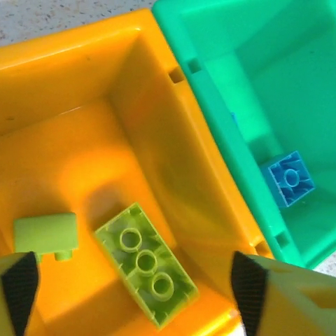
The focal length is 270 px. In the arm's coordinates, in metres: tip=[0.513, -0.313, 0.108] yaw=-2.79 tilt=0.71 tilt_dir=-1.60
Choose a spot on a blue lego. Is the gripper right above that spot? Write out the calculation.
Blue lego: pixel (290, 178)
Where the gripper would land: (100, 247)
Error right in the picture ≈ 0.142 m
Error up in the picture ≈ 0.046 m
Picture right, in the arm's axes = (cos(yaw), sin(yaw)) = (cos(-2.79), sin(-2.79)) = (-0.939, -0.344)
Picture up, in the arm's axes = (-sin(yaw), cos(yaw)) = (0.344, -0.939)
Move = error right × picture right + error up × picture up = 0.142 × (-0.939, -0.344) + 0.046 × (0.344, -0.939) = (-0.118, -0.092) m
Target = tip + move = (0.513, -0.313) + (-0.118, -0.092) = (0.395, -0.405) m
Distance to move = √((-0.118)² + (-0.092)²) = 0.150 m
Lined up (within 0.02 m)? 0.150 ≥ 0.02, so no
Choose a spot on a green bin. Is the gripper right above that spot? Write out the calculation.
Green bin: pixel (235, 71)
Where the gripper would land: (100, 247)
Error right in the picture ≈ 0.114 m
Error up in the picture ≈ 0.137 m
Picture right, in the arm's axes = (cos(yaw), sin(yaw)) = (cos(-2.79), sin(-2.79)) = (-0.939, -0.344)
Picture up, in the arm's axes = (-sin(yaw), cos(yaw)) = (0.344, -0.939)
Move = error right × picture right + error up × picture up = 0.114 × (-0.939, -0.344) + 0.137 × (0.344, -0.939) = (-0.060, -0.168) m
Target = tip + move = (0.513, -0.313) + (-0.060, -0.168) = (0.453, -0.481) m
Distance to move = √((-0.060)² + (-0.168)²) = 0.178 m
Lined up (within 0.02 m)? 0.178 ≥ 0.02, so no
